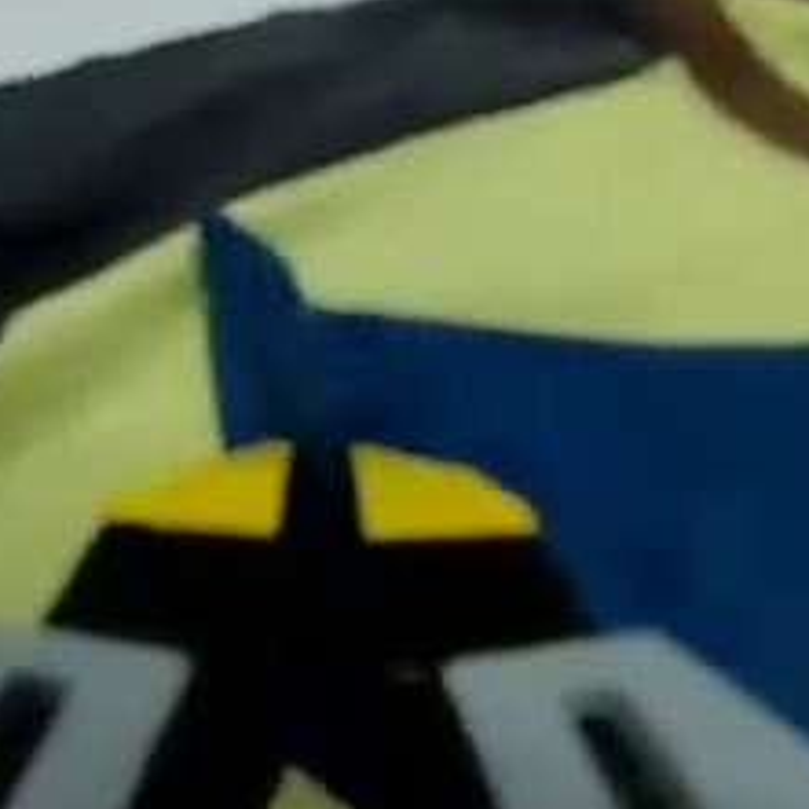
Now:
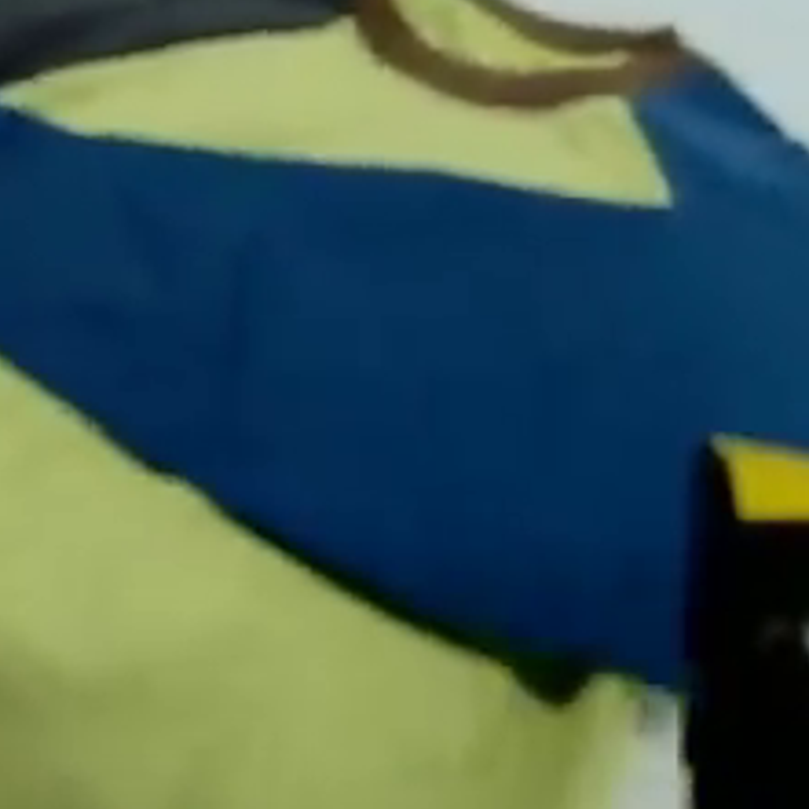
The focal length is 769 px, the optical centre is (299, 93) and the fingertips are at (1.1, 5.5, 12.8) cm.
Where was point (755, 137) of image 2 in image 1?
out of view
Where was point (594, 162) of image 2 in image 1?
out of view
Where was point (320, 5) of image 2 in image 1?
[615, 40]
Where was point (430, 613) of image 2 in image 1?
out of view
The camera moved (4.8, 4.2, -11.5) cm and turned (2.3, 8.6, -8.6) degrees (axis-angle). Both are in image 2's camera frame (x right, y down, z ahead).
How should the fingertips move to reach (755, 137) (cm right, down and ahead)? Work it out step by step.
In image 1: out of view, so can't triangulate
Depth by eye ~ 22.4 cm
Right of the camera ~ 15.2 cm
Down from the camera ~ 1.5 cm
Offset = (right, down, depth) - fingertips = (15.2, 1.5, 22.4) - (1.1, 5.5, 12.8) = (14.1, -4.0, 9.6) cm
Between the fingers? no
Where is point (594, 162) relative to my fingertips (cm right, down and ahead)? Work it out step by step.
In image 1: out of view, so can't triangulate
Depth by eye ~ 23.0 cm
Right of the camera ~ 9.3 cm
Down from the camera ~ 2.2 cm
Offset = (right, down, depth) - fingertips = (9.3, 2.2, 23.0) - (1.1, 5.5, 12.8) = (8.2, -3.3, 10.2) cm
Between the fingers? no
